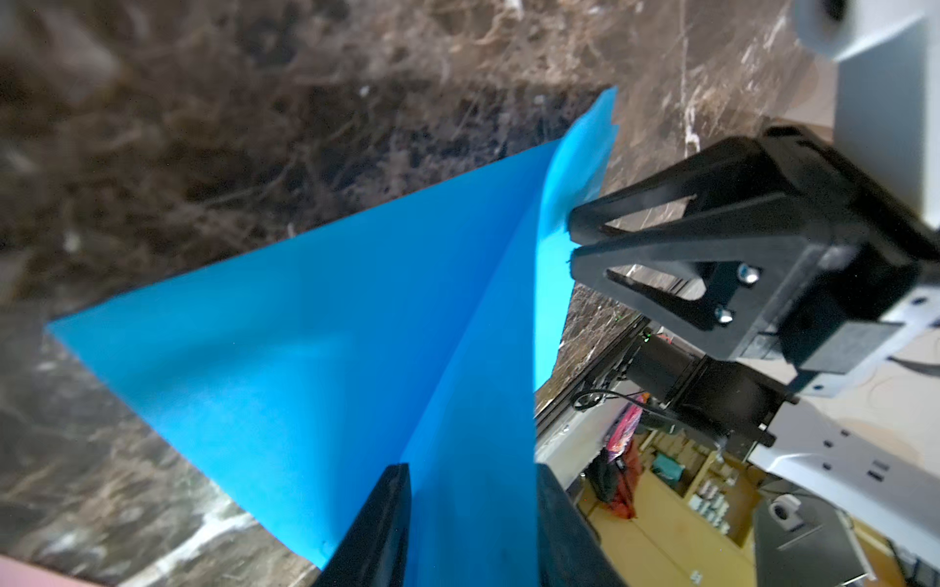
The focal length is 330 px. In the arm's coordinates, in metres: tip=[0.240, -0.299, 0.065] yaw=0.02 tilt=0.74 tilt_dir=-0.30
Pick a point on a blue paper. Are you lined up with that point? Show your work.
Blue paper: pixel (360, 347)
Spot straight below the gripper: (375, 364)
Error right in the image: about -0.004 m
Error up in the image: about 0.013 m
Image right, in the arm's axes = (cos(yaw), sin(yaw)) = (cos(0.02), sin(0.02)) = (1.000, 0.020)
Image up, in the arm's axes = (-sin(yaw), cos(yaw)) = (-0.020, 1.000)
Move = error right * image right + error up * image up = -0.004 * (1.000, 0.020) + 0.013 * (-0.020, 1.000) = (-0.004, 0.013) m
Goal = tip + move = (0.240, -0.299) + (-0.004, 0.013) = (0.236, -0.286) m
Distance to move = sqrt((-0.004)^2 + 0.013^2) = 0.014 m
Lined up (within 0.02 m)? 0.014 < 0.02, so yes
